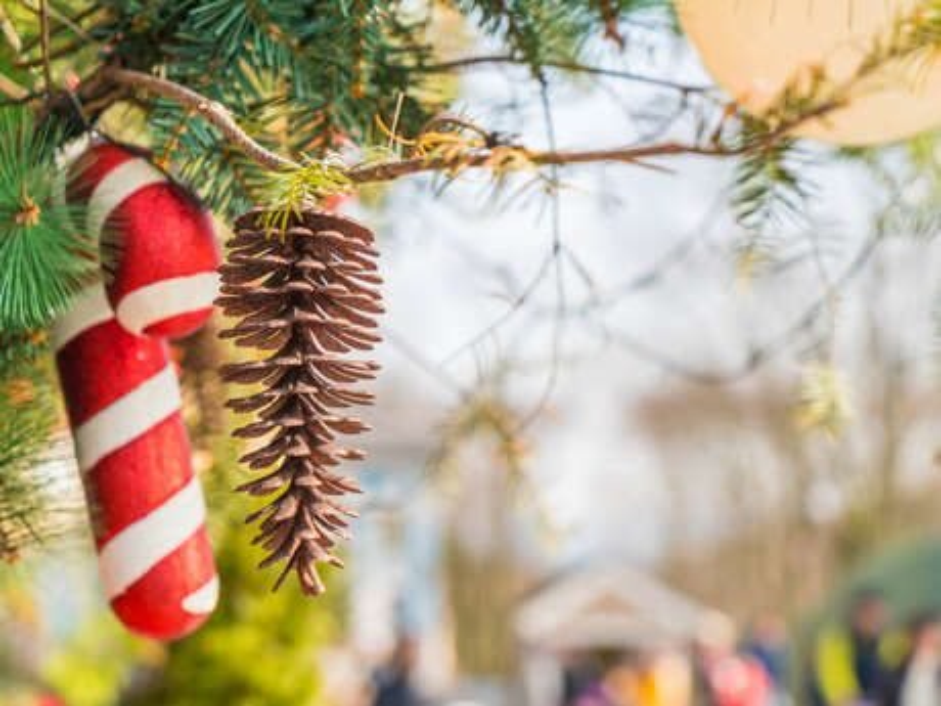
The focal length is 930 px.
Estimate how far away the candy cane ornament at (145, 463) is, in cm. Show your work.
Endpoints: (98, 284), (174, 640)
True size ≈ 22.9 cm
Apparent size = √((174 − 98)² + (640 − 284)²) = 364 px
Depth = focal length × true size / apparent size = 930 × 22.9 / 364 = 58.5 cm
